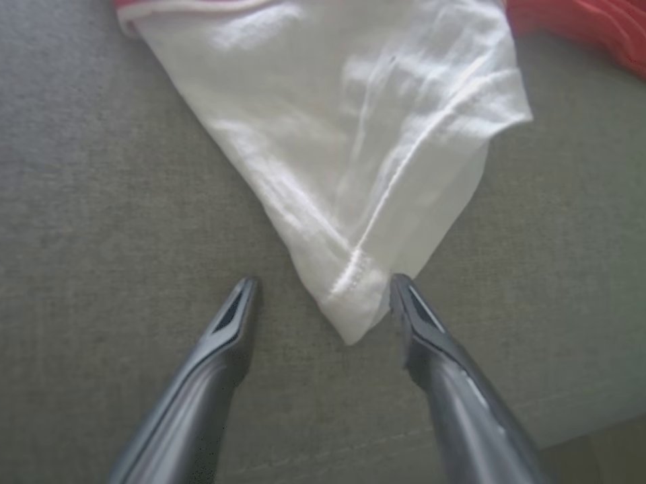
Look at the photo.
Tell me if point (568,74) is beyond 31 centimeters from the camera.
No

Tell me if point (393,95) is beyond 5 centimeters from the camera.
Yes

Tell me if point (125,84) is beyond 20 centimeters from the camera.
No

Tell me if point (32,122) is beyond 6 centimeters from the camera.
Yes

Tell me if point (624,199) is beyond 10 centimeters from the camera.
Yes

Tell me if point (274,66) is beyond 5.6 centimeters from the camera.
Yes

